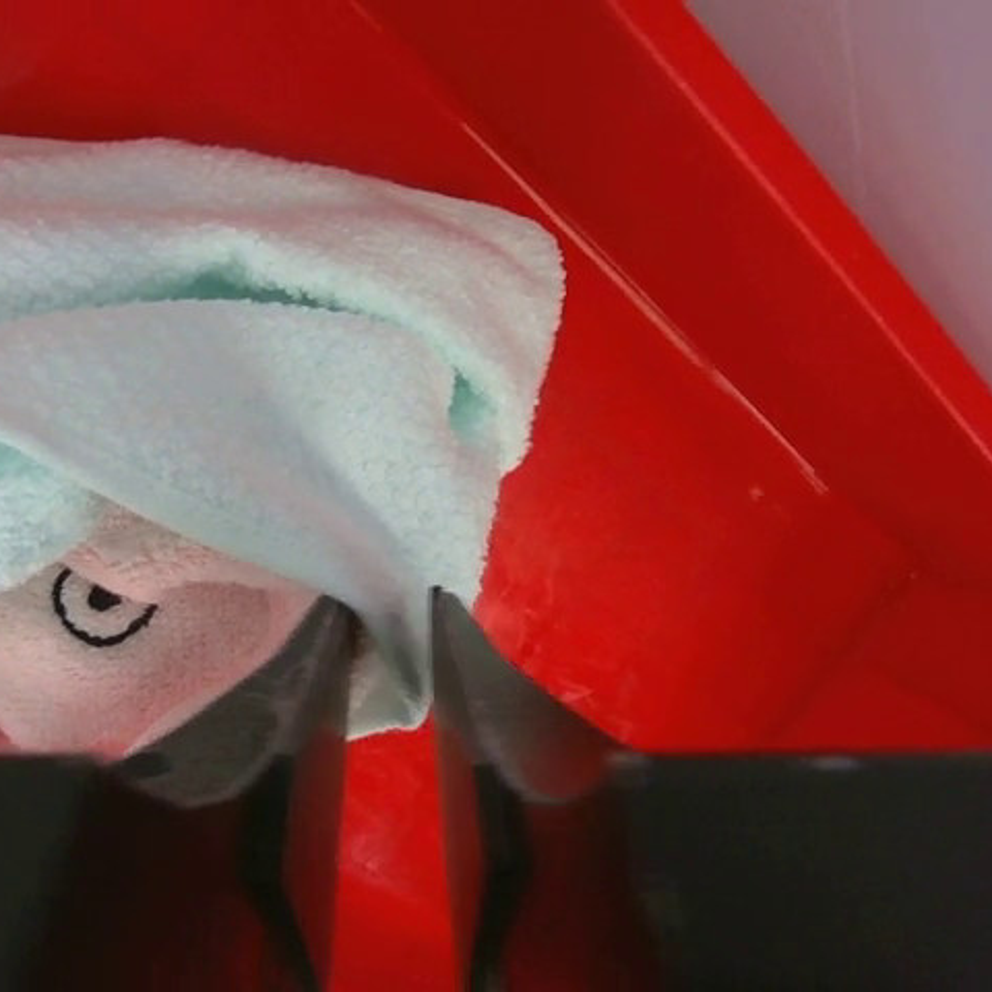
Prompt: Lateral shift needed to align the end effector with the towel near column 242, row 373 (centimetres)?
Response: Approximately 2.5 cm to the left.

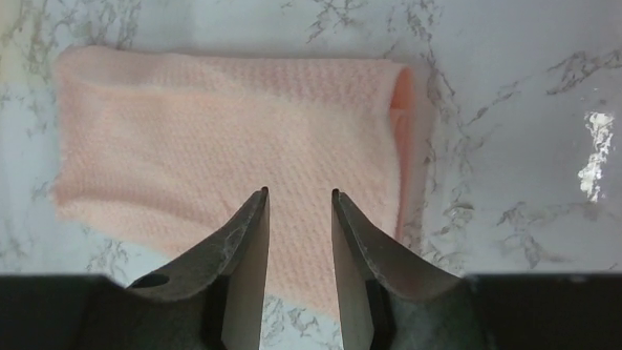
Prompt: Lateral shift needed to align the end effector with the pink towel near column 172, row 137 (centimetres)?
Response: Approximately 7.8 cm to the left.

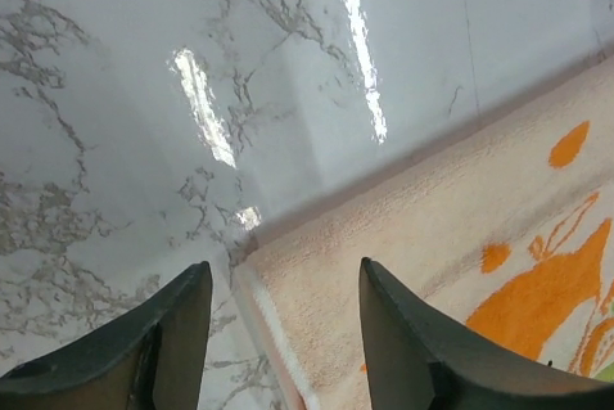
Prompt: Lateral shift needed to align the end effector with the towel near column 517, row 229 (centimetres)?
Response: Approximately 10.8 cm to the right.

